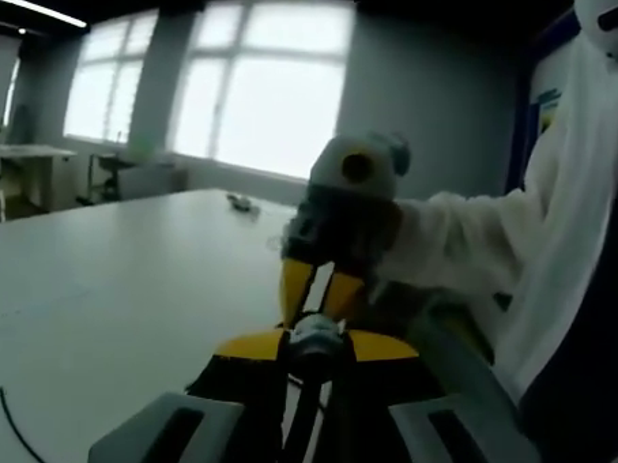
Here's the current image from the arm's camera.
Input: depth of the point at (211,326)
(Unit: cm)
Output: 56.8
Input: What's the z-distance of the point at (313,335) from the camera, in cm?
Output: 10.1
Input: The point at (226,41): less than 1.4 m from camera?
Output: No
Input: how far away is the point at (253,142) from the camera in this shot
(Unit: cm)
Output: 250.3
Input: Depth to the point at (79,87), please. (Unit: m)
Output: 2.722
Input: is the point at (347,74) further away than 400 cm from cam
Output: No
